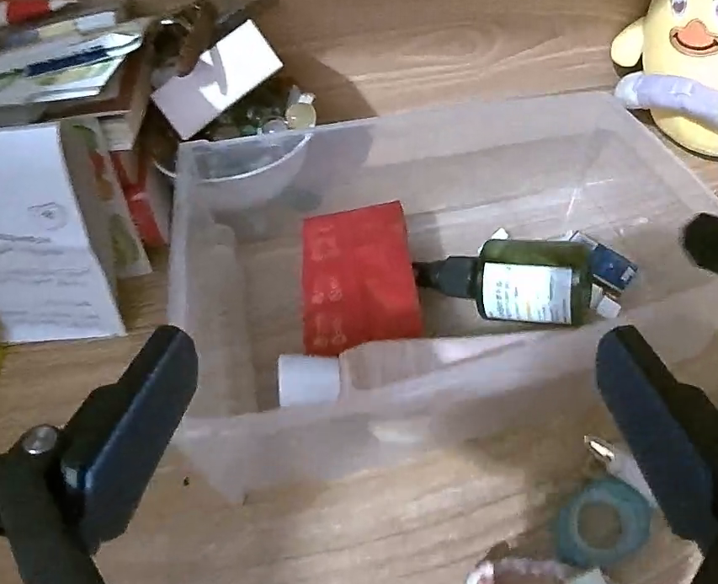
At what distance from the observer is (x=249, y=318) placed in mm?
279

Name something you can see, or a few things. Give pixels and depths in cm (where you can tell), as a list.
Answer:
- dark green bottle (531, 288): 22.7 cm
- clear plastic bin (221, 233)
- white cap (312, 377): 19.5 cm
- red box (360, 276): 25.1 cm
- white box (2, 233): 21.1 cm

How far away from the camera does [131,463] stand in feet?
0.273

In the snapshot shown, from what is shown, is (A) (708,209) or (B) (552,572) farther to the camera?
(A) (708,209)

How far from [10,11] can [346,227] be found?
0.850 ft

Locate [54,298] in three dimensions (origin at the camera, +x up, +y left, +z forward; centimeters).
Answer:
(-1.1, 16.6, 24.9)

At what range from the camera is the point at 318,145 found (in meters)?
0.268

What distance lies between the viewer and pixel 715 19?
269 mm

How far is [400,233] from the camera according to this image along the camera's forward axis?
0.267 metres

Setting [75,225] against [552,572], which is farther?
[75,225]

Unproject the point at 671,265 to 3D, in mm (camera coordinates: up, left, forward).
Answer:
(9, -179, 261)

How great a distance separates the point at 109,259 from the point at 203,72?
0.380 ft

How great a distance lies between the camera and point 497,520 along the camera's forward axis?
203mm

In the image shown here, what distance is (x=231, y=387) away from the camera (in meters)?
0.227

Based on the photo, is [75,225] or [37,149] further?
[75,225]

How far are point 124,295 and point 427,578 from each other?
22.6cm

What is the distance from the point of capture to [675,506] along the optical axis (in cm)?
7.1

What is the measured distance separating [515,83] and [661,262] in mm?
212
